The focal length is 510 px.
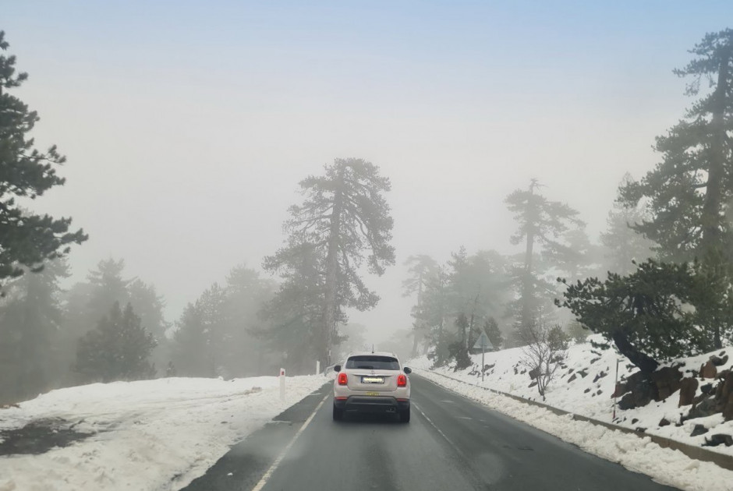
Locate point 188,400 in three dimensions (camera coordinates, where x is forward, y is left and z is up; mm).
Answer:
(17500, 6163, -5354)

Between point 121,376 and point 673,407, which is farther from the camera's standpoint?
point 121,376

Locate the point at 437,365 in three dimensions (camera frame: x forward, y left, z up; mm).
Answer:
(49281, -6874, -11660)

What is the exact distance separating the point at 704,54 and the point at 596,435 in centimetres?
2227

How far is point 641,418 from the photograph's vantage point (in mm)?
11266

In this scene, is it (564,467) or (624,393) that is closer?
(564,467)

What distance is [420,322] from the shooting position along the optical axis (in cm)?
7912

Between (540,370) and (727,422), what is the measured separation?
11392 mm

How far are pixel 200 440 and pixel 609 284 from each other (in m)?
9.73

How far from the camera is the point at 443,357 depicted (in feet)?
160

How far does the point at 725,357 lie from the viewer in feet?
35.3

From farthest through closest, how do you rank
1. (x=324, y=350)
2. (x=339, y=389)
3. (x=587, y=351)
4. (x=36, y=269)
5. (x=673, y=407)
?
(x=324, y=350) → (x=587, y=351) → (x=36, y=269) → (x=339, y=389) → (x=673, y=407)

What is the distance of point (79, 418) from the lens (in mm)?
13133

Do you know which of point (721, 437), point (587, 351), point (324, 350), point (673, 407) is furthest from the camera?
point (324, 350)

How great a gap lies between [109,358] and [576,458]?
140 feet

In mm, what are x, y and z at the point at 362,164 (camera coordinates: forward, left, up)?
(40062, 340, 6391)

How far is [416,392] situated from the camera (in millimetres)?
23625

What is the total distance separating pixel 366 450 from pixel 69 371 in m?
56.4

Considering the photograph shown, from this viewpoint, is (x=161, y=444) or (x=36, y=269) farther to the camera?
(x=36, y=269)

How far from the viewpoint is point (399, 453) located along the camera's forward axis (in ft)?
30.0

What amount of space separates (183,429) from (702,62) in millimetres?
27841

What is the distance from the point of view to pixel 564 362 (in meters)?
22.0

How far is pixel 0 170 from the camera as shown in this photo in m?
15.7
